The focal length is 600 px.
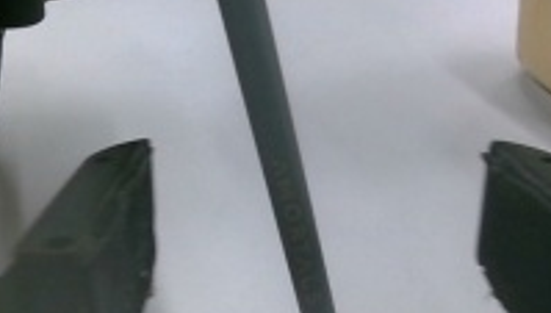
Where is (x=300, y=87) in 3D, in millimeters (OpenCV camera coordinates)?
(15, -41, 357)

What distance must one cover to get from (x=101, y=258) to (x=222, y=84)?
12.02 inches

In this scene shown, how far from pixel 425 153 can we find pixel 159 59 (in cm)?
20.7

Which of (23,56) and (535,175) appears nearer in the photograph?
(535,175)

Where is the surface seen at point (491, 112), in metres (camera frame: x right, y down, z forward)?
(0.110, -0.023, 0.308)

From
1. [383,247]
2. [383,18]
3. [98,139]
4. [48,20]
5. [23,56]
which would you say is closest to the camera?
[383,247]

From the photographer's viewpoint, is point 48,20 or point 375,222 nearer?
point 375,222

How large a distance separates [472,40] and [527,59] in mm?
61

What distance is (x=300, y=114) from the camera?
0.33m

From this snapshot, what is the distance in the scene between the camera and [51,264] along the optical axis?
0.07 metres

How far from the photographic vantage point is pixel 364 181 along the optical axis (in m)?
0.28

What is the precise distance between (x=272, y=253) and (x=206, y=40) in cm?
21.8

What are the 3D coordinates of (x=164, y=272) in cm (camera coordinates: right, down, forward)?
(-4.7, 4.9, 25.5)

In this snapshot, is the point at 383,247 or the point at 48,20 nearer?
the point at 383,247

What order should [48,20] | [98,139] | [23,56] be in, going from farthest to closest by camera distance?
1. [48,20]
2. [23,56]
3. [98,139]

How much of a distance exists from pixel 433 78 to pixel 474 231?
0.12 metres

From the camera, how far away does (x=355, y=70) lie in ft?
1.19

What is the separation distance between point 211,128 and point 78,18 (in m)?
0.24

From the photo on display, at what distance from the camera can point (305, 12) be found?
1.445 ft

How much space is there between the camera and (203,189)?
295 millimetres

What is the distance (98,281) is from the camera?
71 millimetres

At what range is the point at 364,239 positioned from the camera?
25.3 centimetres

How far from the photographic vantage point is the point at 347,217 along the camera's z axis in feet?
0.87
